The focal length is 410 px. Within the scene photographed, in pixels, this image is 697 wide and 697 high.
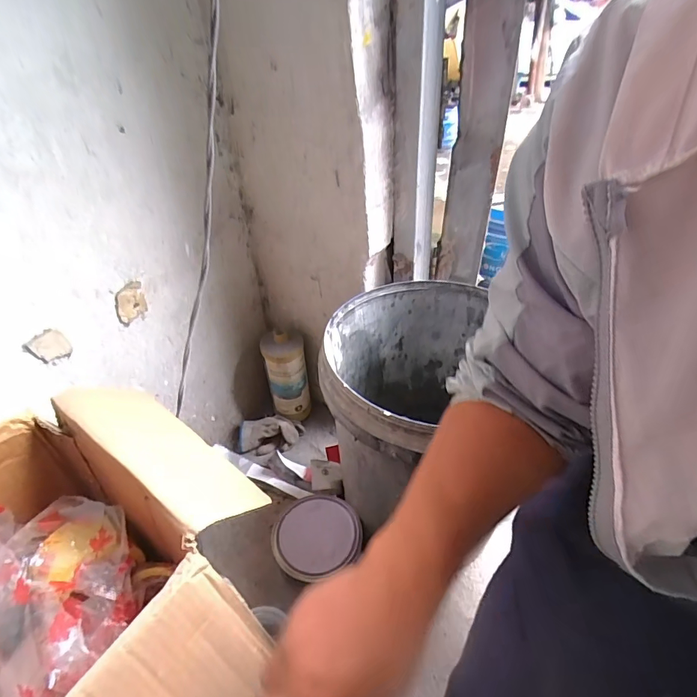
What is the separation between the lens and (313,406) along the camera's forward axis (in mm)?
912

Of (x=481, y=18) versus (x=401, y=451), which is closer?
(x=401, y=451)

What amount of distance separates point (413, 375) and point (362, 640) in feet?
1.778

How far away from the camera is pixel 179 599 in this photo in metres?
0.321

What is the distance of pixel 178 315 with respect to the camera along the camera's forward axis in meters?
0.660

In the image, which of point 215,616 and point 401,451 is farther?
point 401,451

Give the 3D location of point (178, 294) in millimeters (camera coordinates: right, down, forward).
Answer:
(-270, -85, 652)

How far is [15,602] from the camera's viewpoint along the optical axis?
0.383 meters

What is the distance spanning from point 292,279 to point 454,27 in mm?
441

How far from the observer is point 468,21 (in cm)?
56.1

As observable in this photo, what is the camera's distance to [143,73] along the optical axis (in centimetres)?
49.3

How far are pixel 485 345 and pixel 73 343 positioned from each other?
0.505 m

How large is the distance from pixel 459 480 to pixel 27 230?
0.510 m

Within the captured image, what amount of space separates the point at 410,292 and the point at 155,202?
390mm

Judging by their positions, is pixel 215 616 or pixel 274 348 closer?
pixel 215 616

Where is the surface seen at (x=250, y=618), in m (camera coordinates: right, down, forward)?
(-0.086, 0.237, 0.359)

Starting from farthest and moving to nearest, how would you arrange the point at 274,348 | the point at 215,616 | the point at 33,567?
the point at 274,348
the point at 33,567
the point at 215,616

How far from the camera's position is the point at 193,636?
32.2 centimetres

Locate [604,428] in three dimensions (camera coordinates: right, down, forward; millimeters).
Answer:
(126, 39, 202)

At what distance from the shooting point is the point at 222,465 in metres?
0.480

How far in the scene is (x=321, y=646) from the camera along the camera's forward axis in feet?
0.808

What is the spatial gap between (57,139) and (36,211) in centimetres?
8.2

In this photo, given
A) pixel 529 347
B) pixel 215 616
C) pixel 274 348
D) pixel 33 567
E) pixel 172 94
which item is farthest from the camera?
pixel 274 348
